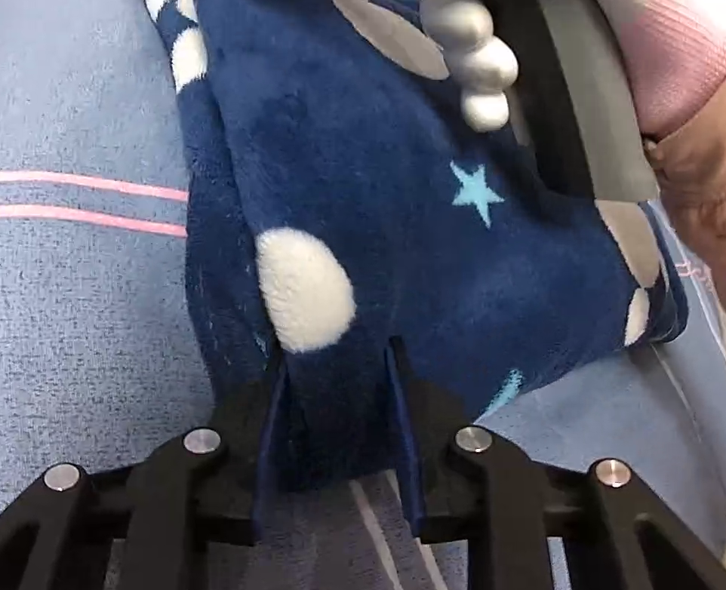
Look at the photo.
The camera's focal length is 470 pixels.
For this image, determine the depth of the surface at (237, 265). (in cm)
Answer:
11.5cm.
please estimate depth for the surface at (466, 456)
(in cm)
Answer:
7.7cm.
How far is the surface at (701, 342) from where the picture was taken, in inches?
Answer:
16.9in.
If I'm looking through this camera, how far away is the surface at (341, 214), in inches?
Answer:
4.8in.
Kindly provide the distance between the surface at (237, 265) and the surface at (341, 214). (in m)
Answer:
0.030m.
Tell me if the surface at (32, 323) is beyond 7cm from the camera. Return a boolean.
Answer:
True
